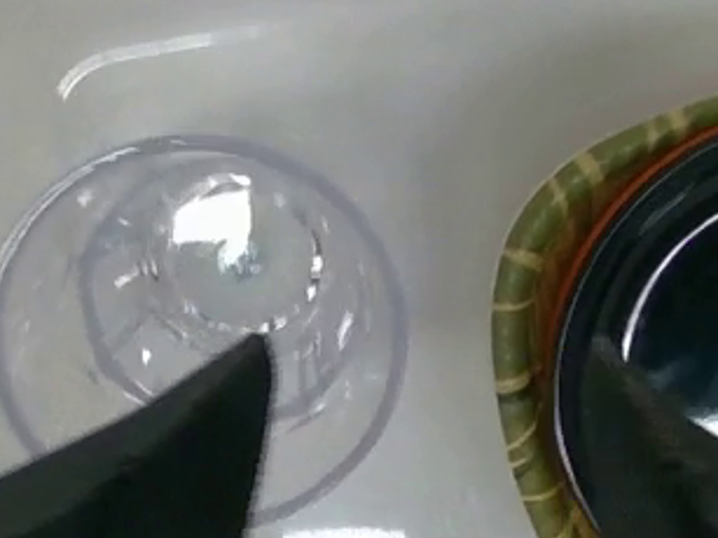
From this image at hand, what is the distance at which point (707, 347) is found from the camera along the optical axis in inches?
9.99

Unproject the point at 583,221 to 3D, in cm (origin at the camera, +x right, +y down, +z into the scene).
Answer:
(6.2, -1.3, 24.7)

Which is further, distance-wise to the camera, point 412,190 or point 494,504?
point 494,504

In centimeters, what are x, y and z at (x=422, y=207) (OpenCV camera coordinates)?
(2.0, -1.9, 27.8)

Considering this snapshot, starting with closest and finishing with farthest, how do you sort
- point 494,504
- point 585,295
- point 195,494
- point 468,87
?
point 195,494
point 585,295
point 468,87
point 494,504

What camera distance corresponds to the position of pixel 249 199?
0.276m

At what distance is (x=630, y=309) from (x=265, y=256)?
10.8cm

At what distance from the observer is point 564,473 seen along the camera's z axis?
263mm

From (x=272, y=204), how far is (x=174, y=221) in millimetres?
29

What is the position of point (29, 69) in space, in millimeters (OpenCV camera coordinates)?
(-93, -57, 270)

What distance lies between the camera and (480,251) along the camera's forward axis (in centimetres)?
28.3

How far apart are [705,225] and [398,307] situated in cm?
9.5

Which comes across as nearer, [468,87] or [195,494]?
[195,494]

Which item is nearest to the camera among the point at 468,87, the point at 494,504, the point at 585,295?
the point at 585,295

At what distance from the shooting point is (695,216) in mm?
241

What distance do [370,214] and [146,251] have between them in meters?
0.067

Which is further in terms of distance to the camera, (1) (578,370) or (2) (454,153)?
(2) (454,153)

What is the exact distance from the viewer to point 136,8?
26.7 cm

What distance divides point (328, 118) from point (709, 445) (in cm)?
19.2

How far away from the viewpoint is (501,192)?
27.9 centimetres

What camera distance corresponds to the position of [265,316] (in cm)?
28.5

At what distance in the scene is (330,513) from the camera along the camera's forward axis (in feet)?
0.989

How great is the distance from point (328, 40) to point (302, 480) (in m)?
0.137
